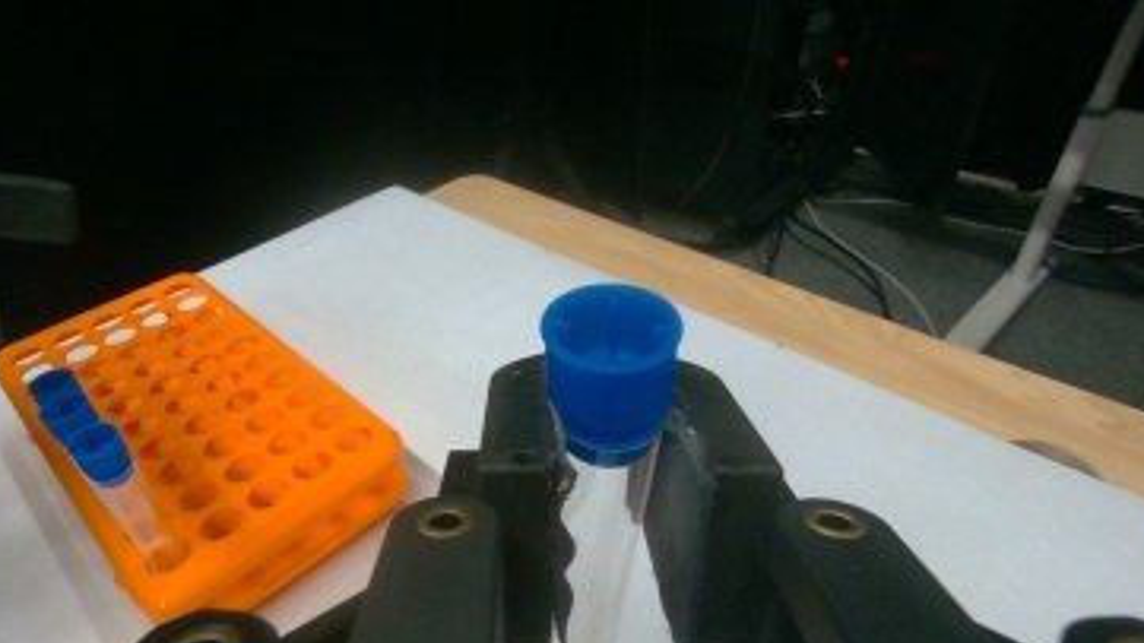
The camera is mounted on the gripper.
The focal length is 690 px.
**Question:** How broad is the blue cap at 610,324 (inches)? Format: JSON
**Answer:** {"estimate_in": 0.5}

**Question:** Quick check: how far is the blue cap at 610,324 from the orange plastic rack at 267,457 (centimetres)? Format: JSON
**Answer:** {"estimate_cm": 27.5}

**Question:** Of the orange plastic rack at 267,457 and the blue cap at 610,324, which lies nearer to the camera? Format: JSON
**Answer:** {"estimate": "blue cap"}

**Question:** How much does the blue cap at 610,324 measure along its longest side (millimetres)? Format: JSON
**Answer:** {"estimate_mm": 20}

